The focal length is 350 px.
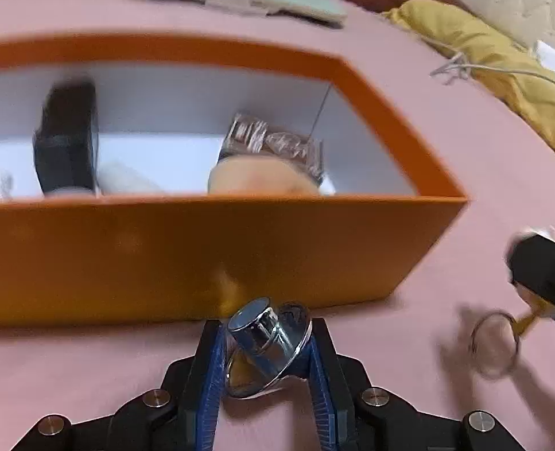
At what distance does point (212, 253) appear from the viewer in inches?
3.89

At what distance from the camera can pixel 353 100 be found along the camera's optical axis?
190mm

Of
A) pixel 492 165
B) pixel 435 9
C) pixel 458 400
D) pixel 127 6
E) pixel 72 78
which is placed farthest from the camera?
pixel 435 9

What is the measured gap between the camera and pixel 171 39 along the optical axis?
0.164m

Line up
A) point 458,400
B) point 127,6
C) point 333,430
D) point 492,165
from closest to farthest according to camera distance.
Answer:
point 333,430, point 458,400, point 492,165, point 127,6

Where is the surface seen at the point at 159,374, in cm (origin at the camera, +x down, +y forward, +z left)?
(5.1, 11.0, 4.0)

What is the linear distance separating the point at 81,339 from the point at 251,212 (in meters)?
0.080

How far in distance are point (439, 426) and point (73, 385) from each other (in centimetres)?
11.2

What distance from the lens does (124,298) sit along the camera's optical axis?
0.103 meters

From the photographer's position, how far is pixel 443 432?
2.55 inches

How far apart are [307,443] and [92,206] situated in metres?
0.101

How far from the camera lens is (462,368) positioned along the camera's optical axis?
143mm

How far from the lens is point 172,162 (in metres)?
0.187

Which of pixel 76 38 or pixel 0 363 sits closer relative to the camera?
pixel 0 363

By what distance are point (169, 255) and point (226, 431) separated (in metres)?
0.062

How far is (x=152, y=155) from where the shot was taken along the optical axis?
0.187 m

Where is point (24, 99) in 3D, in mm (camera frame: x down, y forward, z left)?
(-73, 153, 141)

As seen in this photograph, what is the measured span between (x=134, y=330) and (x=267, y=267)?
0.055 metres

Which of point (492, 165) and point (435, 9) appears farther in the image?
point (435, 9)

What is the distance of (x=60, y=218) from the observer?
73 millimetres

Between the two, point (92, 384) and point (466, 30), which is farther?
point (466, 30)

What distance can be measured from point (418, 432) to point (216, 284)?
0.075m

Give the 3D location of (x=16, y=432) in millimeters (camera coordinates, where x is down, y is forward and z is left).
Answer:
(67, 78, 85)
